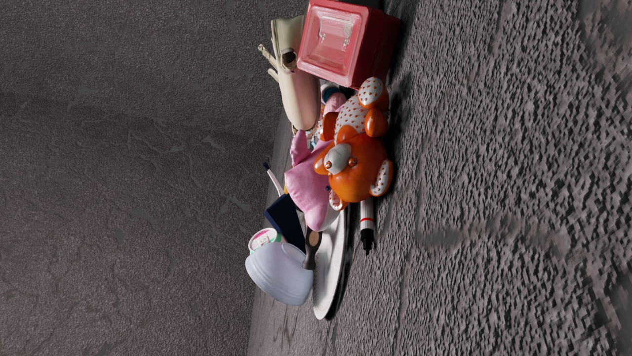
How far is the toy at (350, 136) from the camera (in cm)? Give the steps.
Edges: (369, 77), (375, 197)
Real size ≈ 17.5 cm
Apparent size = √((375 − 369)² + (197 − 77)²) = 120 px
Focal length ≈ 450 px
Depth = focal length × real size ÷ apparent size = 450 × 17.5 ÷ 120 = 65.6 cm
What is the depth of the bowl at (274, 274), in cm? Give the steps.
Edges: (247, 273), (313, 273)
Real size ≈ 13.5 cm
Apparent size = 313 − 247 = 66 px
Depth = focal length × real size ÷ apparent size = 450 × 13.5 ÷ 66 = 92.0 cm
